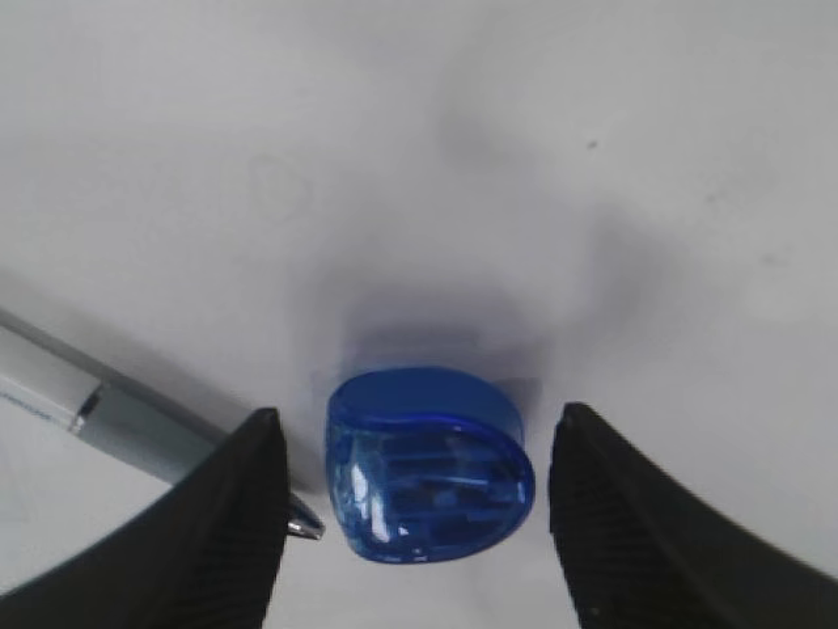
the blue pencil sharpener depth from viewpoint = 121 mm.
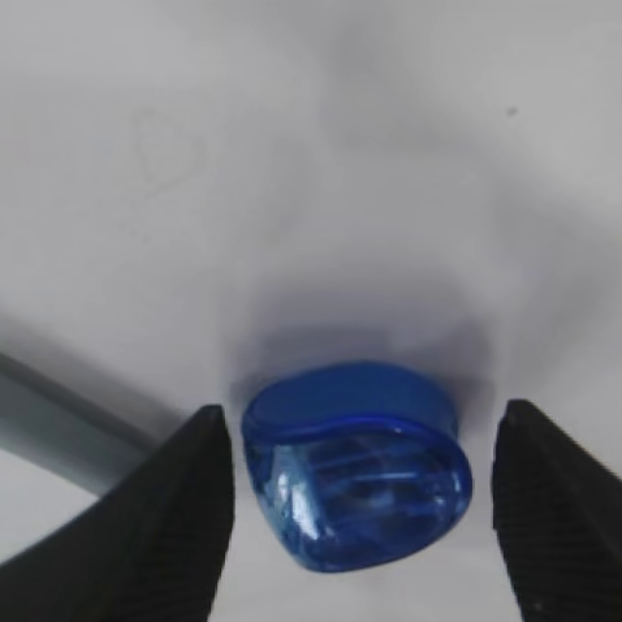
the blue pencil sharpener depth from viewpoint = 105 mm.
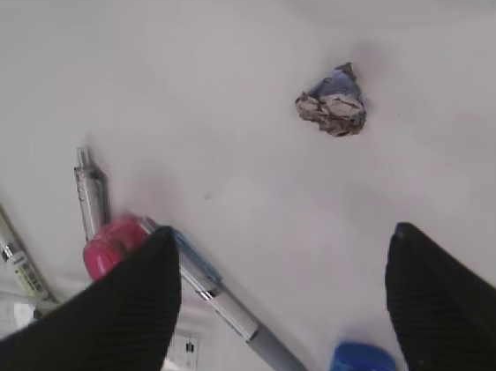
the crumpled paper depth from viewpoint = 216 mm.
